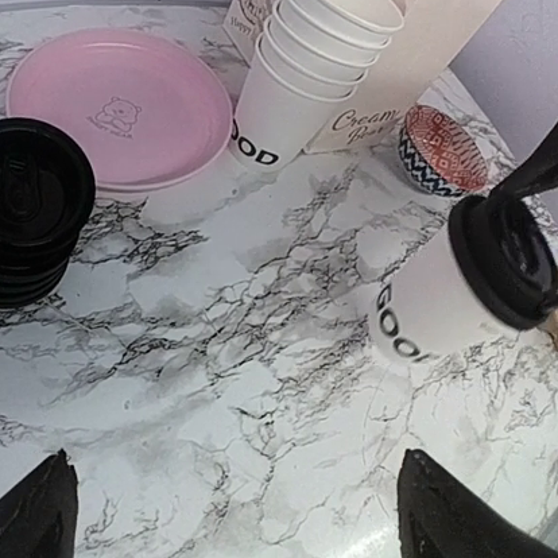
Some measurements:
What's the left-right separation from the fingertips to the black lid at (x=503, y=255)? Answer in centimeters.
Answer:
14.4 centimeters to the right to line up with the black lid at (x=503, y=255).
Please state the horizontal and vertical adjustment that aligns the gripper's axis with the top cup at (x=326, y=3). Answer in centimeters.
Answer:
To center the top cup at (x=326, y=3) on the tool axis, the gripper moves 5.9 centimeters to the right and 12.0 centimeters up.
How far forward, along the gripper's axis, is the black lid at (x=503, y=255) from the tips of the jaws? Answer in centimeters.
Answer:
About 13.1 centimeters, forward only.
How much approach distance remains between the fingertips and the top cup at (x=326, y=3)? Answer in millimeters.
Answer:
238 millimeters along the approach axis.
